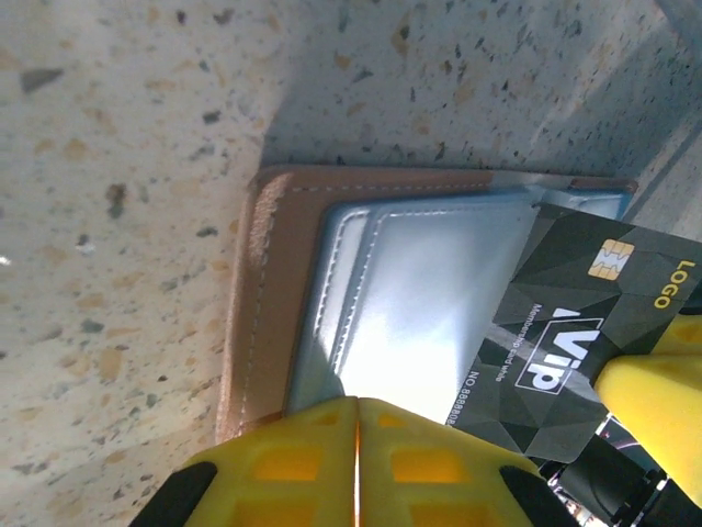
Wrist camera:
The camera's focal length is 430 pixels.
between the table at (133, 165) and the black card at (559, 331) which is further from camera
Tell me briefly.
The black card, I'd say.
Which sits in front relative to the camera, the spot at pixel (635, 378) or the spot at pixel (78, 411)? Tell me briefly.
Closer: the spot at pixel (78, 411)
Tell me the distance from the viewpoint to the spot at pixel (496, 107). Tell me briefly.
Roughly 89 millimeters.
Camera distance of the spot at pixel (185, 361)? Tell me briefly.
About 69 millimeters.
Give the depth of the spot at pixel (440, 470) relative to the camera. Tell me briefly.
Approximately 70 millimeters.
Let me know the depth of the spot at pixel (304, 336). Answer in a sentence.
It's about 74 millimeters away.
